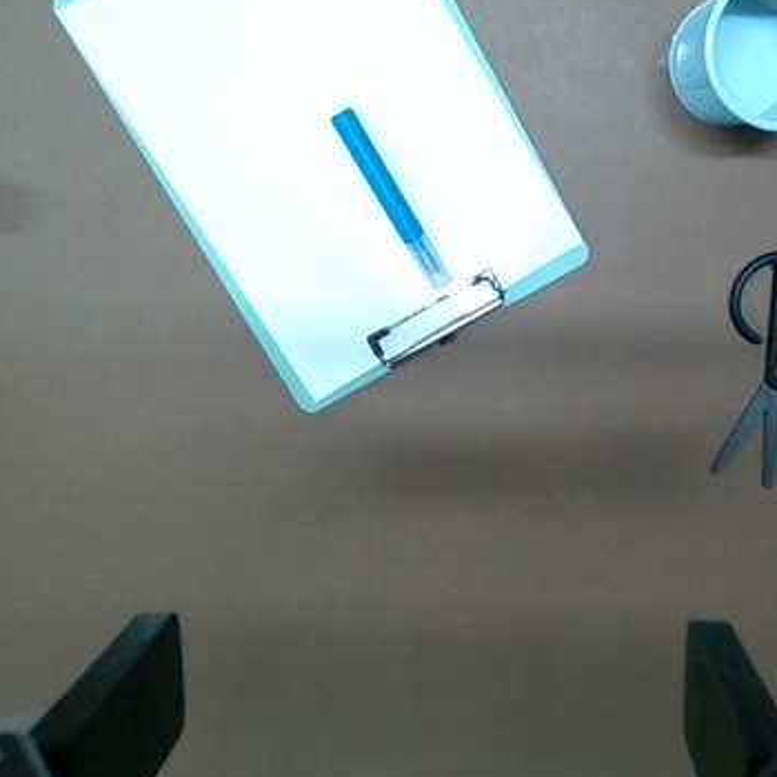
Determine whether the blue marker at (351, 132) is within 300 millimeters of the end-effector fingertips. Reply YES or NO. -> NO
